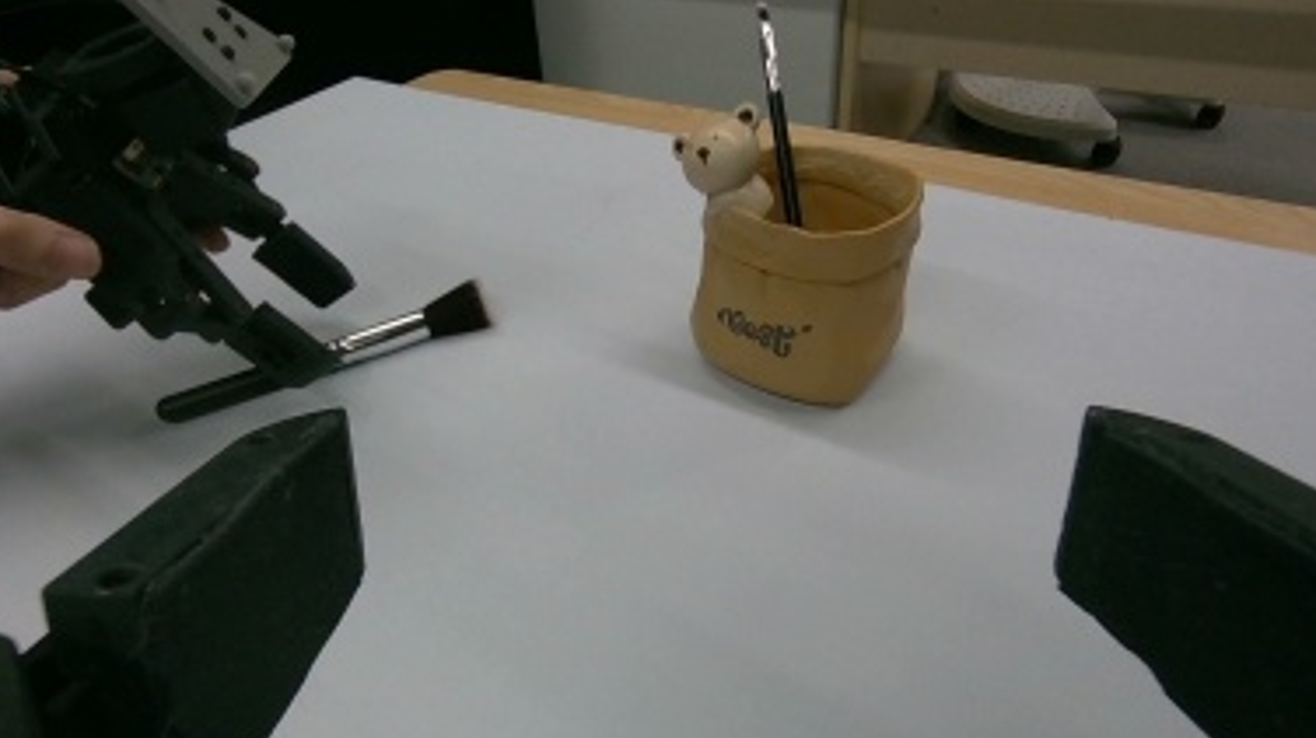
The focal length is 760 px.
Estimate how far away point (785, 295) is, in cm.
26.7
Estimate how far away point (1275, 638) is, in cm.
6.5
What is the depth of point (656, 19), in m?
1.63
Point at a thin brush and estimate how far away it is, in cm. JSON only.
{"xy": [453, 316], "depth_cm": 35.0}
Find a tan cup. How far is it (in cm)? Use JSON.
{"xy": [796, 309], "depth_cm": 26.8}
